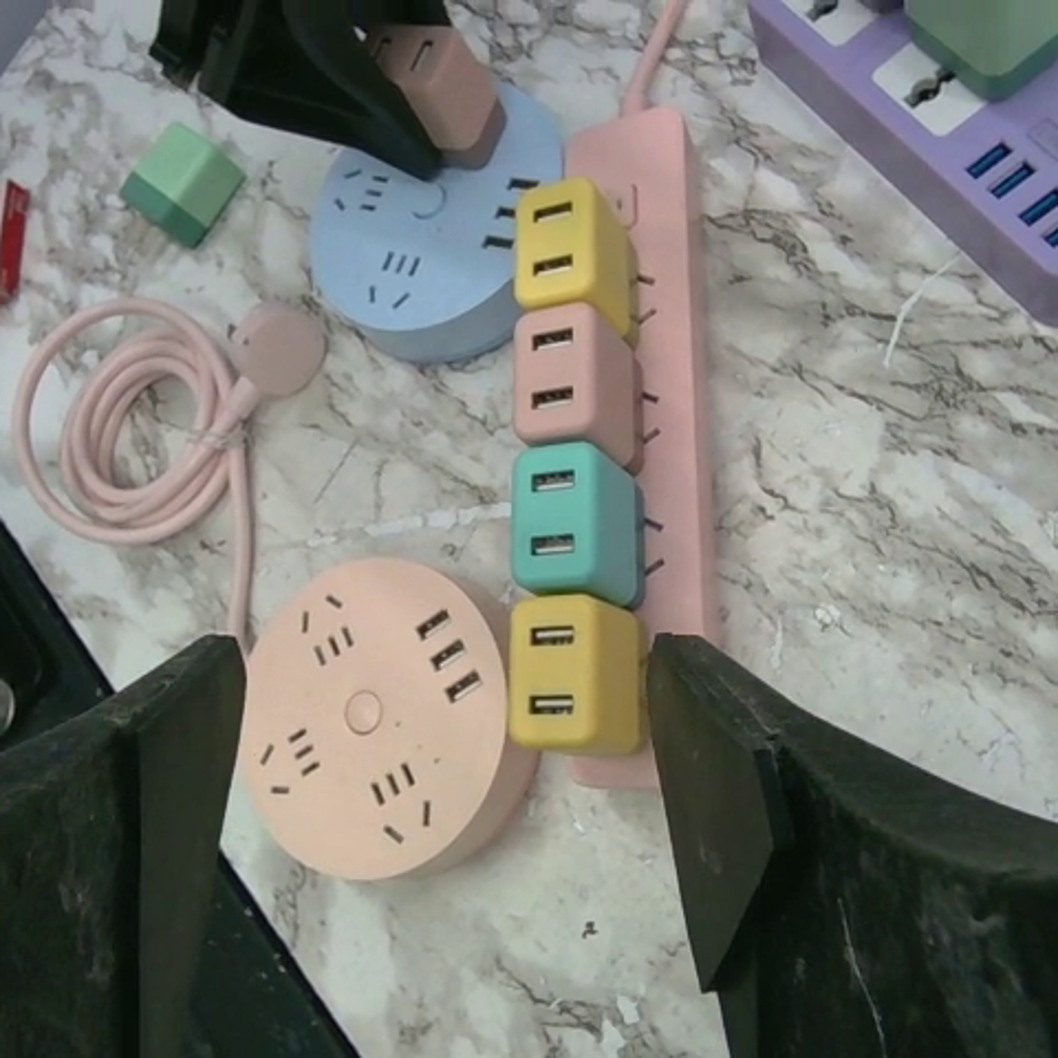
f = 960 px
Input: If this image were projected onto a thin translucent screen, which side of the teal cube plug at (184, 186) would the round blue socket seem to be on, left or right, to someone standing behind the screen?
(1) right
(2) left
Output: (2)
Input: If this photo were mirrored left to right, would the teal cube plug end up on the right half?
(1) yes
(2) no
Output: (1)
